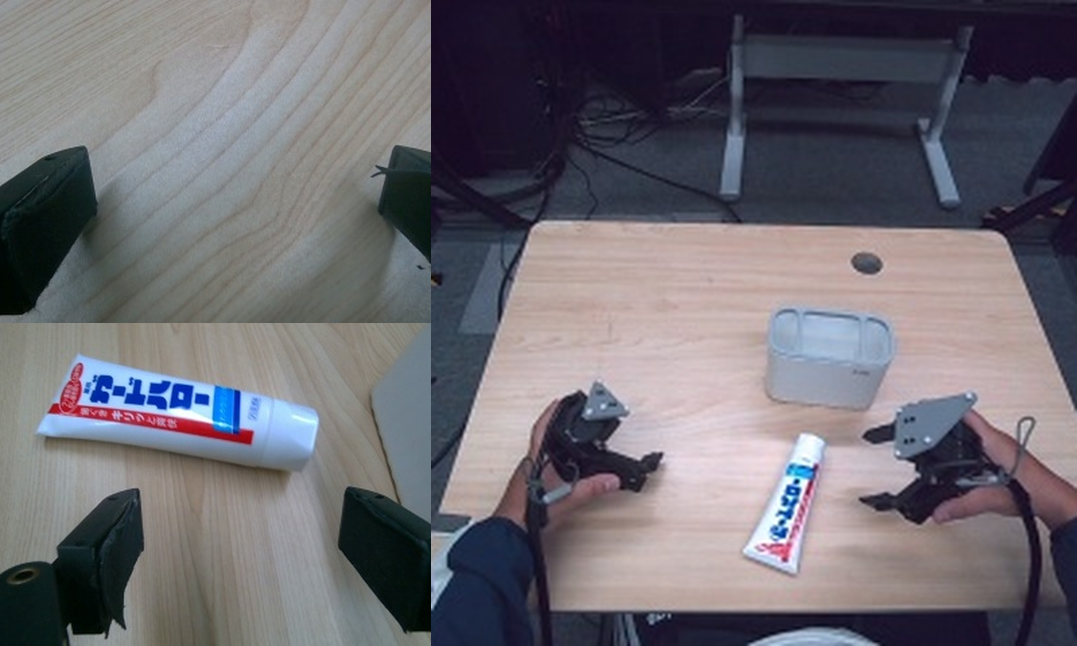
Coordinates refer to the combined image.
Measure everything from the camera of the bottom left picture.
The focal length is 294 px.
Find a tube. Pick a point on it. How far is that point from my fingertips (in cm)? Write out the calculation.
Where the fingertips would meet: at (239, 501), depth ≈ 11.2 cm
Tube: at (179, 411), depth ≈ 15.5 cm
Ahead = object depth - fingertip depth = 15.5 - 11.2 = 4.3 cm
Right of the fingertips ≈ -2.8 cm
Down from the fingertips ≈ -4.5 cm
Distance = √(ahead² + right² + down²) = √(4.3² + (-2.8)² + (-4.5)²) = 6.8 cm
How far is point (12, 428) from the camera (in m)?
0.17
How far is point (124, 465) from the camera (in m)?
0.17
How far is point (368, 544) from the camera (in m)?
0.08
